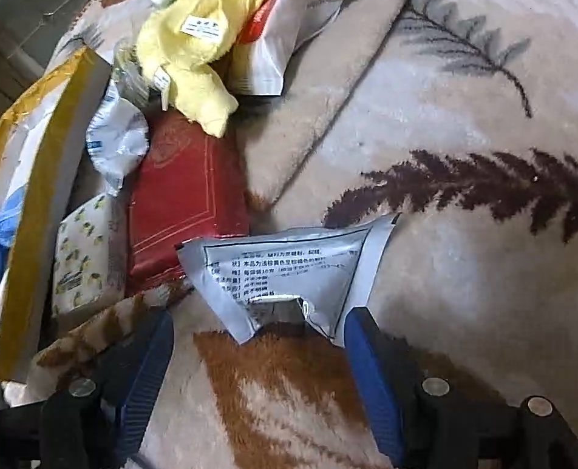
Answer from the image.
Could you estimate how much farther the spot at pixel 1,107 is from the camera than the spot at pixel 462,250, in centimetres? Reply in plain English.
It's 101.3 centimetres deeper.

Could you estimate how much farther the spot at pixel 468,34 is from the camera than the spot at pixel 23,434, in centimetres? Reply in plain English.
It's 12.9 centimetres deeper.

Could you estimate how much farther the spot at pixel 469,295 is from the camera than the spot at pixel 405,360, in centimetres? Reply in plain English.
It's 4.4 centimetres deeper.

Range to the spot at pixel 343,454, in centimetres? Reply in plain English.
Looks like 13.0 centimetres.

